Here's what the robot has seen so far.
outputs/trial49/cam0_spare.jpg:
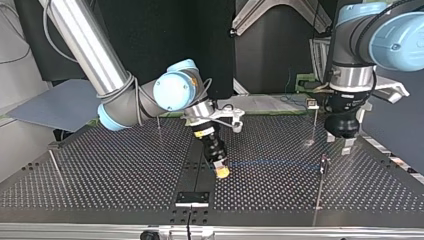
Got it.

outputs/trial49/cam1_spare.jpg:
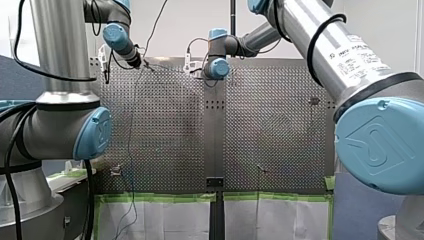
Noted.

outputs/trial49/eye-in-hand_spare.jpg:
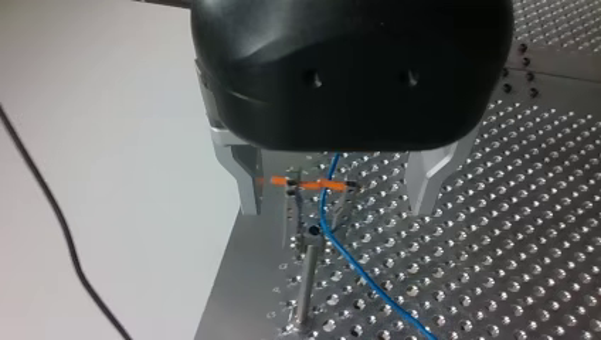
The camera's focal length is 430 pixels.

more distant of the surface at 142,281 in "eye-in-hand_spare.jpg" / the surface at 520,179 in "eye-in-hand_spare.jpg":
surface at 520,179 in "eye-in-hand_spare.jpg"
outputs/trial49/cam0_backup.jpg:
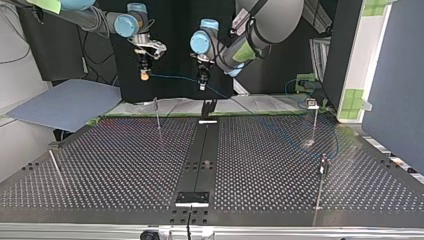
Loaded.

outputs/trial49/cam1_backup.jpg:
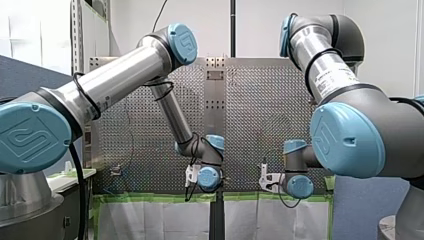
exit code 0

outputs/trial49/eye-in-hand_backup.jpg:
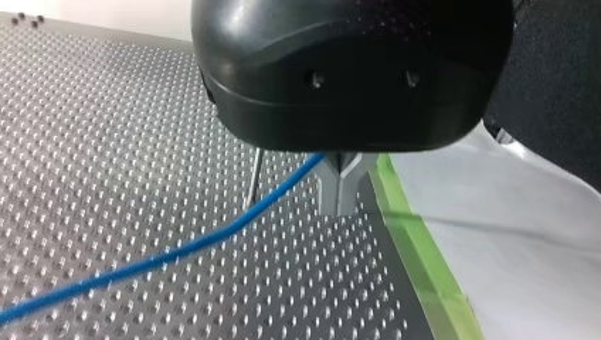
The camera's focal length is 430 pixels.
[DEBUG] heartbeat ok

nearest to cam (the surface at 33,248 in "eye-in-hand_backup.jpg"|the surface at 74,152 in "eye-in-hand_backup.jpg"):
surface at 33,248 in "eye-in-hand_backup.jpg"
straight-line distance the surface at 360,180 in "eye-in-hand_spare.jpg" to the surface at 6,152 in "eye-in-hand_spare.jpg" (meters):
0.332
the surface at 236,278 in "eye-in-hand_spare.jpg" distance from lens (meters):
0.335
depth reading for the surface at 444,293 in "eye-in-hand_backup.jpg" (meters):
0.418
